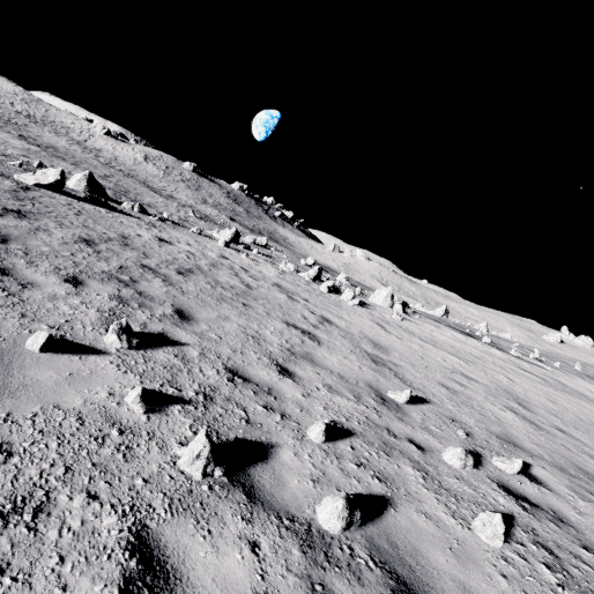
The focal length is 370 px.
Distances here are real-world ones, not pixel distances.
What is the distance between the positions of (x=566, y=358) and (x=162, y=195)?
48.0m

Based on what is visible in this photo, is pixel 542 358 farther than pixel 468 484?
Yes

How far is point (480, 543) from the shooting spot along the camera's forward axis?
11.9ft

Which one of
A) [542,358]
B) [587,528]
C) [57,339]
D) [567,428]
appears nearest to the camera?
[57,339]

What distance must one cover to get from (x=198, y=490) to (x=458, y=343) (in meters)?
15.1

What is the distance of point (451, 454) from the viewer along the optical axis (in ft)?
16.7

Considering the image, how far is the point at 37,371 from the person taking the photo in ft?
12.1

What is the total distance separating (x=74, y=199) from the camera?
58.3 ft

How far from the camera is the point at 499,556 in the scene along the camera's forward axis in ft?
11.6

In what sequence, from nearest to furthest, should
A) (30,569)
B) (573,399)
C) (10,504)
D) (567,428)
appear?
(30,569) < (10,504) < (567,428) < (573,399)

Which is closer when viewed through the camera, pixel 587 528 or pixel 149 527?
pixel 149 527

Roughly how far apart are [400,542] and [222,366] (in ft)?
10.6

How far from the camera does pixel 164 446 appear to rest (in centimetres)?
330

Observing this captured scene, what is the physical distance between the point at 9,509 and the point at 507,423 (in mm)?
8557

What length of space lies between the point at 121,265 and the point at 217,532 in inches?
309

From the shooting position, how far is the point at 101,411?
3445 mm

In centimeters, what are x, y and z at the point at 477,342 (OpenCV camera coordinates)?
(890, 228, 1813)

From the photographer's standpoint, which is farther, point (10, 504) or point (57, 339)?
point (57, 339)

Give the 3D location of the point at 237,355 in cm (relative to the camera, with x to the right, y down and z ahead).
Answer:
(-99, 98, 614)

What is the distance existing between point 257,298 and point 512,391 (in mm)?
8113

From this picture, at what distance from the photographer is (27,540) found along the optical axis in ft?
6.92

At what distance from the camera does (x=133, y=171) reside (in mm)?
67468

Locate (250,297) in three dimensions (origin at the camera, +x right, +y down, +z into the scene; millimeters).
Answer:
(-1382, 34, 10898)
